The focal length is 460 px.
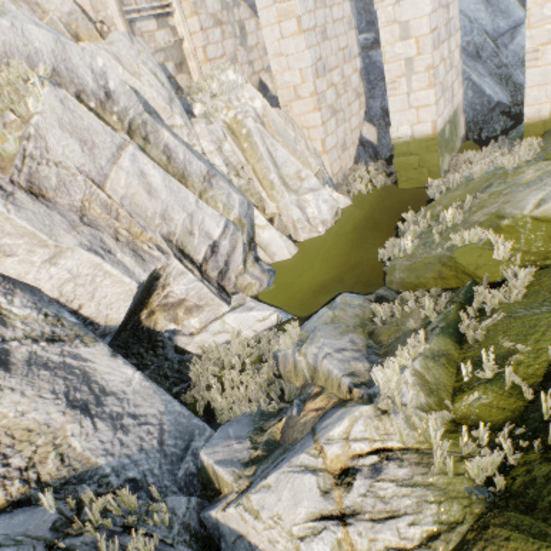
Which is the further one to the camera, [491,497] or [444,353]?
[444,353]

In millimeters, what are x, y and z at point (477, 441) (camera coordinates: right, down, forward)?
(1903, 1582, 4197)

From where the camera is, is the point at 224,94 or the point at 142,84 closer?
the point at 142,84

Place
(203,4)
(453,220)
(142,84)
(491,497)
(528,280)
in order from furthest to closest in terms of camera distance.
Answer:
(203,4) → (142,84) → (453,220) → (528,280) → (491,497)

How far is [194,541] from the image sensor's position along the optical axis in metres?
4.77

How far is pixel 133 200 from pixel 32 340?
118 inches

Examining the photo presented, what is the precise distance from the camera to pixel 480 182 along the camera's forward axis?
1007 cm

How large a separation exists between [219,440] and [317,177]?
8651 millimetres

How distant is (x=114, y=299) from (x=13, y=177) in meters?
2.26

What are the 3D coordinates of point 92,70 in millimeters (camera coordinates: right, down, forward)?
(-3282, -3606, 8504)

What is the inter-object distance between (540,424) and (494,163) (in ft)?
26.5

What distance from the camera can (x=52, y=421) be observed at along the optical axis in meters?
5.44

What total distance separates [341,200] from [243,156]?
9.69 ft

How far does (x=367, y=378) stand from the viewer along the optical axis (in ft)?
18.9

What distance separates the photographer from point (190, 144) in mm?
10881

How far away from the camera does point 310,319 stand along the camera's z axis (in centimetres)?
814

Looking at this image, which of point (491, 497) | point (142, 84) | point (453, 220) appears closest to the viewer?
point (491, 497)

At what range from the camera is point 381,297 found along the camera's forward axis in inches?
329

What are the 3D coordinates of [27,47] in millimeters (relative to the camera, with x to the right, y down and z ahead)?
(-4104, -3719, 7906)

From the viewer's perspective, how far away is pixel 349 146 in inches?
579

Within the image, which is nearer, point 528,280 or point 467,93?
point 528,280

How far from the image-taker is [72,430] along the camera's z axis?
18.0ft

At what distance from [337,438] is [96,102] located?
284 inches
